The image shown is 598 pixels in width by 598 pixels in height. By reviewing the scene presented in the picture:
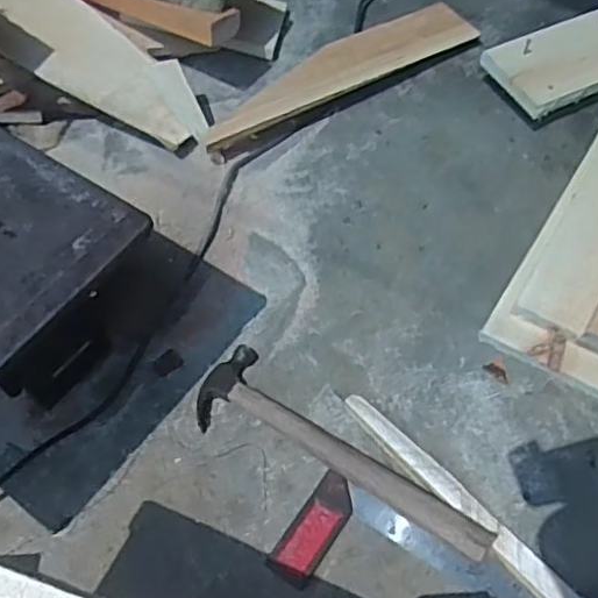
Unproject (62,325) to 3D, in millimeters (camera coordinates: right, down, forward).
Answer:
(-256, 29, 740)

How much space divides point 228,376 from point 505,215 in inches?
15.22

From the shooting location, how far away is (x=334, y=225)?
847 millimetres

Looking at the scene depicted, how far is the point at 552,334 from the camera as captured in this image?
2.346 ft

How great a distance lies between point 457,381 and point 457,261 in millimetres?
154

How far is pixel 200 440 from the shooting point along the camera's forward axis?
0.70m

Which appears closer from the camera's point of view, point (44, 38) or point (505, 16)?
point (44, 38)

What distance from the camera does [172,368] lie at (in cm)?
74.9

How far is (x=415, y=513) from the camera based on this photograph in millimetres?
616

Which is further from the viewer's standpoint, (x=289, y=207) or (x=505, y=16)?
(x=505, y=16)

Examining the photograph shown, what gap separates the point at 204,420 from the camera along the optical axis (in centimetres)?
71.1

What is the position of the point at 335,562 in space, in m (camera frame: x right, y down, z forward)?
(0.034, 0.244, 0.628)

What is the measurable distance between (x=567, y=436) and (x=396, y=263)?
269mm

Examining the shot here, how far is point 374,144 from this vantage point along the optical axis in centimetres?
91.3

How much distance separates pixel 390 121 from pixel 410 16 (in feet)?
0.62

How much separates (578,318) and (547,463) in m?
0.15

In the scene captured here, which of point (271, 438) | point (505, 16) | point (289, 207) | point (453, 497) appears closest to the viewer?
point (453, 497)

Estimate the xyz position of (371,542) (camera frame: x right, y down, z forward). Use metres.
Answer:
(0.068, 0.228, 0.635)

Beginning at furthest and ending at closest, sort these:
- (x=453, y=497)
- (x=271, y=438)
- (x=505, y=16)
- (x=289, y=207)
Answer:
(x=505, y=16) > (x=289, y=207) > (x=271, y=438) > (x=453, y=497)

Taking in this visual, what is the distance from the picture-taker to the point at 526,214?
32.75 inches

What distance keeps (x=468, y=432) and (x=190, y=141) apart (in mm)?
512

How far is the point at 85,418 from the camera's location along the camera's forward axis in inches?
28.51

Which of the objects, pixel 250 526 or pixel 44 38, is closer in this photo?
pixel 250 526
